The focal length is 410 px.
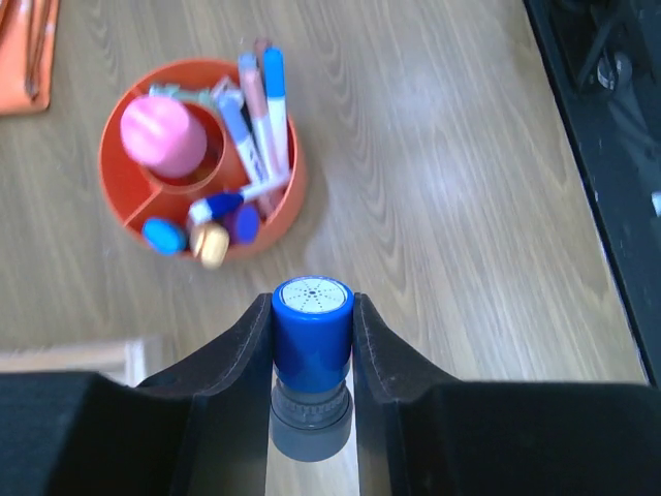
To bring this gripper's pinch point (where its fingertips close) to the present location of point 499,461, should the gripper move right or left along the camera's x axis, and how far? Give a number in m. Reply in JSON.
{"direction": "right", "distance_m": 0.019}

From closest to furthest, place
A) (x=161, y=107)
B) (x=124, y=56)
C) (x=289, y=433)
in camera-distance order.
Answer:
(x=289, y=433) < (x=161, y=107) < (x=124, y=56)

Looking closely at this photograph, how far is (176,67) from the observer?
304mm

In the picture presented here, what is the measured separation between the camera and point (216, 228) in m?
0.257

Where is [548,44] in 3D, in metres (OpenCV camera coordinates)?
(0.204, -0.197, 0.379)

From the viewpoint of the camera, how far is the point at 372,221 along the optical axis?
0.379 meters

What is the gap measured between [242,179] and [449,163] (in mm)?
196

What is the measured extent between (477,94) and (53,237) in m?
0.436

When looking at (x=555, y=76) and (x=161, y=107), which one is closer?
(x=161, y=107)

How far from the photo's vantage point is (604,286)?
0.363 m

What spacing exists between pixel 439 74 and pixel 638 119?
0.187 meters

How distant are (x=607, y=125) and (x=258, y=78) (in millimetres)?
323

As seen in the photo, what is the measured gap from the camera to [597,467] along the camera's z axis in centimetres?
2.9

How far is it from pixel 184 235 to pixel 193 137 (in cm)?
6.8

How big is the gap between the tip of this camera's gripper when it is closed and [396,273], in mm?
234

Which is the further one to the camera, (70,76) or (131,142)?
(70,76)

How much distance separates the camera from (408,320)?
371 mm

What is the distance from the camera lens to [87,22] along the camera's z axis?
1.342ft

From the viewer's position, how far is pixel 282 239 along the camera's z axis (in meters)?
0.383

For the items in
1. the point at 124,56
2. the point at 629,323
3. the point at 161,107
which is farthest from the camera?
the point at 124,56

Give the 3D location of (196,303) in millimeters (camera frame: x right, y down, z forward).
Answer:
(-130, 48, 384)

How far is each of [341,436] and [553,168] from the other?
0.340m

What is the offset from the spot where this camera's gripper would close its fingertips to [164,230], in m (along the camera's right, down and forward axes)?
(-0.100, -0.033, 0.104)

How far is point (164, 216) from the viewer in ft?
1.021

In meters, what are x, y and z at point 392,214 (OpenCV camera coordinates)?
(0.056, -0.036, 0.378)

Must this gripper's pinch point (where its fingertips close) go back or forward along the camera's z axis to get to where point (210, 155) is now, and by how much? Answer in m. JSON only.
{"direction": "forward", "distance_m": 0.133}

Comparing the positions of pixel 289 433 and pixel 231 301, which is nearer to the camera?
pixel 289 433
